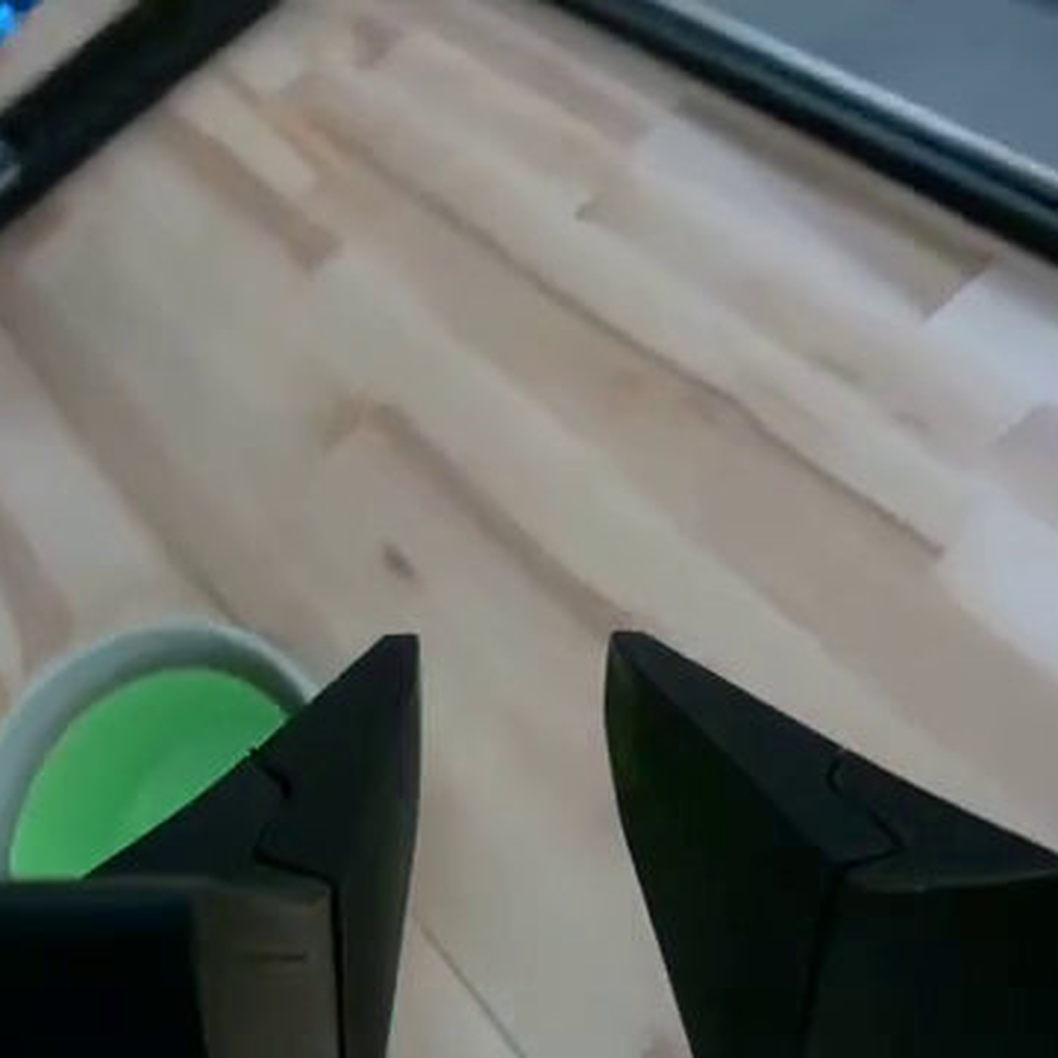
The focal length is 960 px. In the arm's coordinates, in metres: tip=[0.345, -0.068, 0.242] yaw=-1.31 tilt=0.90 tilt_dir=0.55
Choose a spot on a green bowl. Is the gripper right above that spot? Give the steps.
Green bowl: at (180, 724)
Spot straight below the gripper: (723, 919)
Offset right in the picture ≈ -0.187 m
Offset up in the picture ≈ 0.070 m
Picture right, in the arm's axes = (cos(yaw), sin(yaw)) = (cos(-1.31), sin(-1.31)) = (0.258, -0.966)
Picture up, in the arm's axes = (-sin(yaw), cos(yaw)) = (0.966, 0.258)
Move = offset right * picture right + offset up * picture up = -0.187 * (0.258, -0.966) + 0.070 * (0.966, 0.258) = (0.019, 0.199) m
Goal = tip + move = (0.345, -0.068) + (0.019, 0.199) = (0.364, 0.131) m
Distance to move = sqrt(0.019^2 + 0.199^2) = 0.200 m
Lined up (within 0.02 m)? 0.200 >= 0.02, so no
